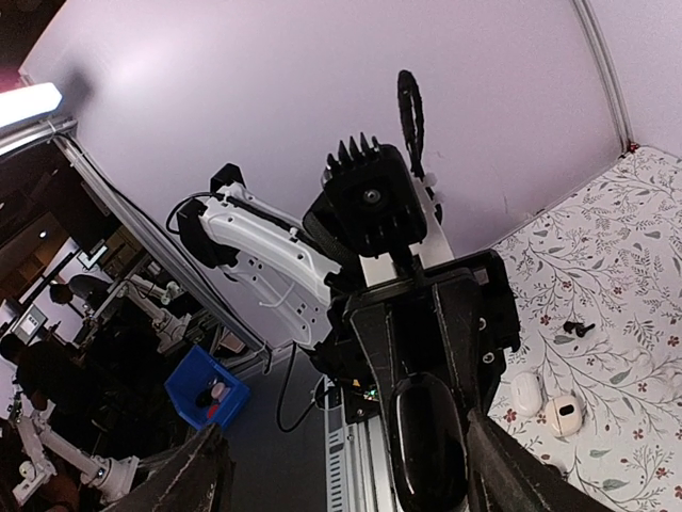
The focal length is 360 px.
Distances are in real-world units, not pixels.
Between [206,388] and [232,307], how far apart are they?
0.915ft

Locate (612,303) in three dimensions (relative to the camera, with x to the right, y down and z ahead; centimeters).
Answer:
(40.1, 7.3, 43.5)

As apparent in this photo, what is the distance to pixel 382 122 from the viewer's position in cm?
64.0

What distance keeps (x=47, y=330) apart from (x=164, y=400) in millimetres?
1328

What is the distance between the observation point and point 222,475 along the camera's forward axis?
89 mm

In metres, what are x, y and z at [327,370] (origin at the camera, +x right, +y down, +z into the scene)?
(-0.023, 0.185, 0.558)

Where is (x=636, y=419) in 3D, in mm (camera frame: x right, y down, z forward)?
(350, 196, 302)

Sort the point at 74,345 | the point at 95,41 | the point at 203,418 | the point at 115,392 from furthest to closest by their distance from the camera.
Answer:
the point at 115,392 > the point at 74,345 > the point at 203,418 > the point at 95,41

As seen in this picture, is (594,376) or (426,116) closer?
(594,376)

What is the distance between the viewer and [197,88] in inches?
23.11

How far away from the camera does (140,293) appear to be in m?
1.187

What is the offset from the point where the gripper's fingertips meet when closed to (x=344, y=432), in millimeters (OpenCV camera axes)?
(3, 251, 476)

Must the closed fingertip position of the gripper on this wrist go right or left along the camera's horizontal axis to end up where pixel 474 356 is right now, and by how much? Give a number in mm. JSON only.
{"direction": "right", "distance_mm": 53}

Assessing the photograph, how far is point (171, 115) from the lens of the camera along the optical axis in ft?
1.992

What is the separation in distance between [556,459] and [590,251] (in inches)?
14.10

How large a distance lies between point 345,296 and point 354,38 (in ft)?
1.596

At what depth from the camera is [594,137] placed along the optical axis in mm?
659

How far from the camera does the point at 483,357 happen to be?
0.570ft

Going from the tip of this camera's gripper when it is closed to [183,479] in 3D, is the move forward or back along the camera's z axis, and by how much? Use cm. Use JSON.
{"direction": "back", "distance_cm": 2.8}

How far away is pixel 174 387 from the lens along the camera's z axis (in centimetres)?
86.3

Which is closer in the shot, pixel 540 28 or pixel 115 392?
pixel 540 28

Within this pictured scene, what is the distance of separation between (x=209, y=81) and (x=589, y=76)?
0.779 m

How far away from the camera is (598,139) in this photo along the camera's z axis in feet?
2.169

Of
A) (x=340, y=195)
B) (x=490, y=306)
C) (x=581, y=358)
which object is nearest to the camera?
(x=340, y=195)

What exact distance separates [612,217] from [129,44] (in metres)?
0.957

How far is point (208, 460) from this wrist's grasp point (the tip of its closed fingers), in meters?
0.039

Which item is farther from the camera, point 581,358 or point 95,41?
point 95,41
